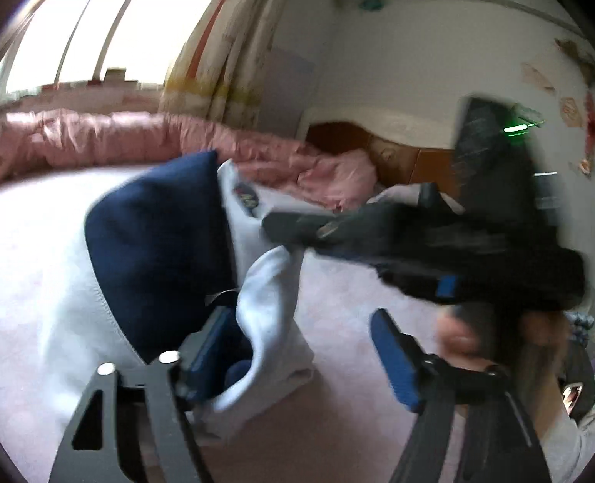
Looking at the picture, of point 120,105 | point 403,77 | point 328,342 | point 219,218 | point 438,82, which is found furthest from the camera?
point 403,77

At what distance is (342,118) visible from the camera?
1333 millimetres

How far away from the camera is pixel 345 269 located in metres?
0.41

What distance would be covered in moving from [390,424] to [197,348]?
190mm

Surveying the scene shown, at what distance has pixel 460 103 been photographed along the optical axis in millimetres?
848

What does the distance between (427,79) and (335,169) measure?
0.86 metres

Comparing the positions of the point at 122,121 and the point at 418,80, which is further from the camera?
the point at 418,80

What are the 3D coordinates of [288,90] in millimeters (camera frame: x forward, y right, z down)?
(1367, -61, -1014)

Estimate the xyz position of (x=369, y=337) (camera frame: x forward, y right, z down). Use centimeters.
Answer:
(26.2, 8.7, 11.6)

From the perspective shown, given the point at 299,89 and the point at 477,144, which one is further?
the point at 299,89

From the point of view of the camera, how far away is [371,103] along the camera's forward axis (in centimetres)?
119.3

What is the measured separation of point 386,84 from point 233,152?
101.7 cm

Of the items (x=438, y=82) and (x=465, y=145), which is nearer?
(x=465, y=145)

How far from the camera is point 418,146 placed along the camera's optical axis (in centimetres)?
103.9

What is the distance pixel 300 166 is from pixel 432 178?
0.66 m

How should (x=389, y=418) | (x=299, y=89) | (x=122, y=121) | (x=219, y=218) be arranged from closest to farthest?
(x=219, y=218) → (x=389, y=418) → (x=122, y=121) → (x=299, y=89)

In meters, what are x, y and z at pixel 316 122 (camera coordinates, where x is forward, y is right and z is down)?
(1.470, 0.127, -0.808)

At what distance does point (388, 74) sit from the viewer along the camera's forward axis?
3.602 feet

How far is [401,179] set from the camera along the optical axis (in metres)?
1.11

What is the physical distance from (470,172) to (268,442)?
0.20m

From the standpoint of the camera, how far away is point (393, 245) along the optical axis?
60mm

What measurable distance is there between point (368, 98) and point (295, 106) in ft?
1.67

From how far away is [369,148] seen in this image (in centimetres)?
122.4
